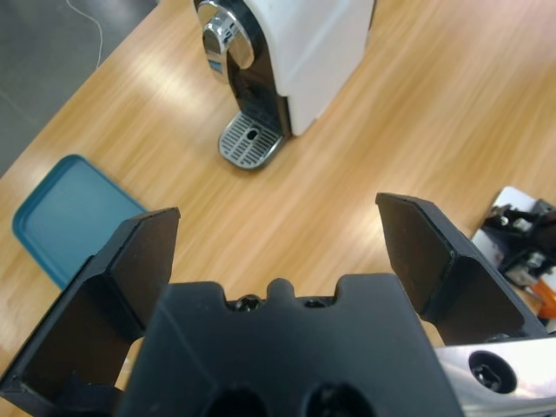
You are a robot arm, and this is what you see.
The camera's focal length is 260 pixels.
Estimate the distance from the camera to the spot at (399, 363).
(A) 62 millimeters
(B) 44 millimeters
(C) 123 millimeters
(D) 87 millimeters
(B) 44 millimeters
Estimate the distance from the camera to the spot at (215, 68).
(A) 492 millimeters
(B) 907 millimeters
(C) 267 millimeters
(C) 267 millimeters
Estimate the distance from the camera to the spot at (284, 229).
(A) 372 millimeters
(B) 630 millimeters
(A) 372 millimeters
Estimate the distance from the camera to the spot at (9, 66).
(A) 1633 millimeters
(B) 912 millimeters
(A) 1633 millimeters
